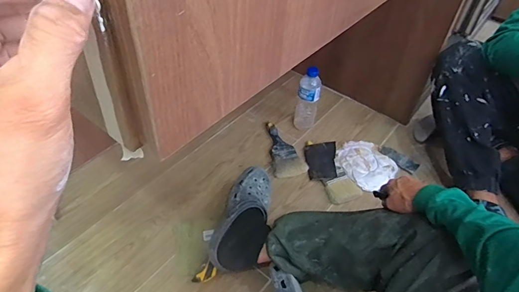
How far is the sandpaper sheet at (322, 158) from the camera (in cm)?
105.2
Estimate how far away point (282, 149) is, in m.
1.075
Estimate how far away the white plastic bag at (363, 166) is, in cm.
107.1
